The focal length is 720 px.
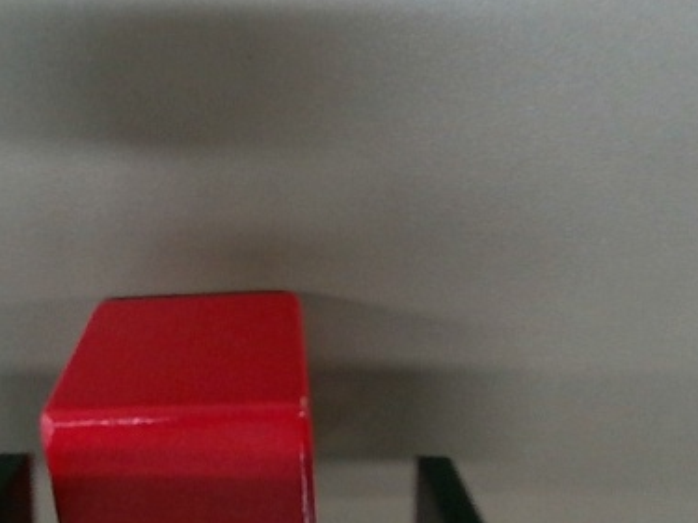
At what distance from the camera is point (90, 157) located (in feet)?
0.513

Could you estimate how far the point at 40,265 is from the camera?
16.5 centimetres

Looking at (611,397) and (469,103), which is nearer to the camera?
(469,103)

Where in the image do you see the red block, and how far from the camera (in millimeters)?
(185,482), 134 millimeters

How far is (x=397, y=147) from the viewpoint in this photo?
16.4cm

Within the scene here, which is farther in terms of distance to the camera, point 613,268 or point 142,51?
point 613,268

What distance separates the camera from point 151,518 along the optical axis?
0.136 metres

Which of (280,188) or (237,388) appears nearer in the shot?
(237,388)

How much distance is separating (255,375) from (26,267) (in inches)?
2.58

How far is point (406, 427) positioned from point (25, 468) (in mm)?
94

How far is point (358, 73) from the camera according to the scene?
0.514 feet

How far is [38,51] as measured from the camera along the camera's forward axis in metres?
0.146

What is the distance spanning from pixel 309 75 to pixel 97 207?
57mm

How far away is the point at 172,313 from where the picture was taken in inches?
6.45

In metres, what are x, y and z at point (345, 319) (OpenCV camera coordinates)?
(-0.001, 0.014, 0.179)

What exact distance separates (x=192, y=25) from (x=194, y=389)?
76 mm

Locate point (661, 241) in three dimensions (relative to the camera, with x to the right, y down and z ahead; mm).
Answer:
(74, -5, 181)

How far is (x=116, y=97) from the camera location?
15.2 centimetres
